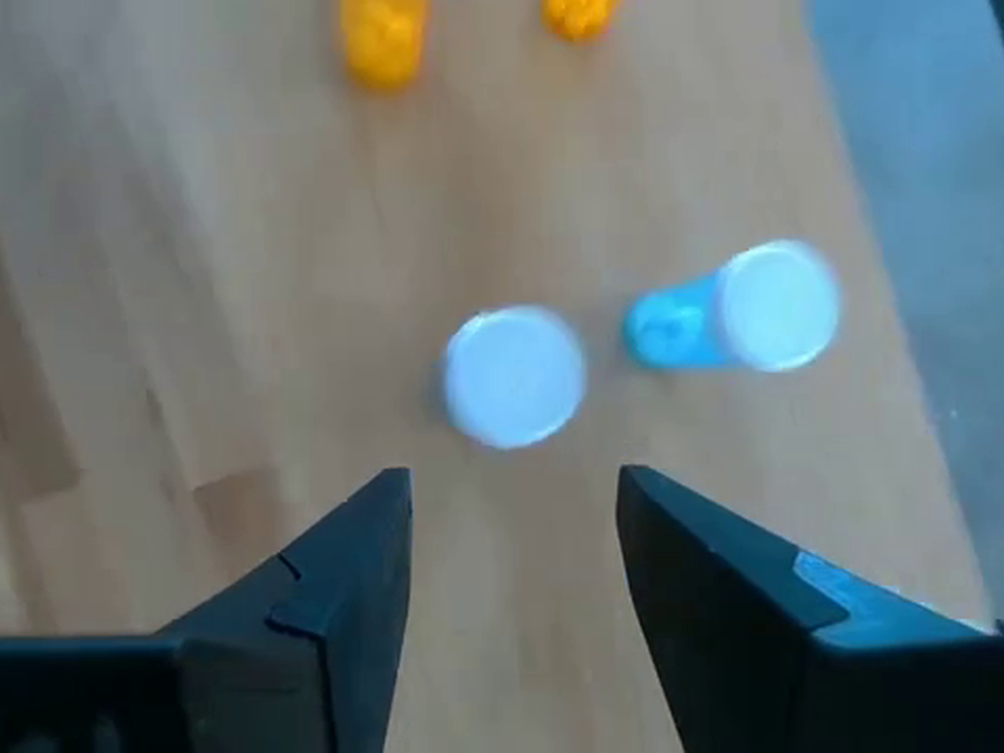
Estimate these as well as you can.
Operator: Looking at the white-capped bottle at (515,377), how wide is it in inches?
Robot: Around 1.1 inches
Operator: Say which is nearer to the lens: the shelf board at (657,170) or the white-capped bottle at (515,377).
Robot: The white-capped bottle
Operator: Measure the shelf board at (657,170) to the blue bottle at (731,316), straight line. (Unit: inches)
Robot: Around 3.1 inches
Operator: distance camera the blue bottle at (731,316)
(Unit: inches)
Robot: Around 5.5 inches
